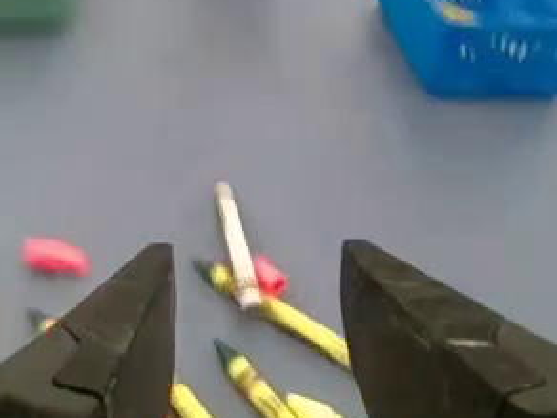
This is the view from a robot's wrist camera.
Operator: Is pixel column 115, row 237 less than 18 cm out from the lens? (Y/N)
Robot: N
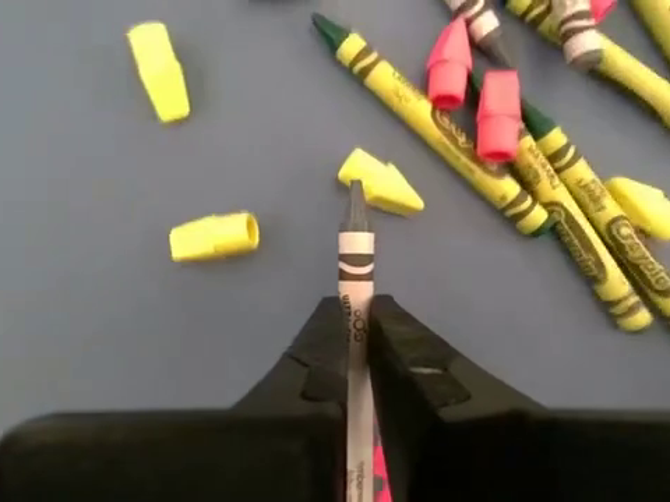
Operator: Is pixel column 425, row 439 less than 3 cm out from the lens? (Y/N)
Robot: N
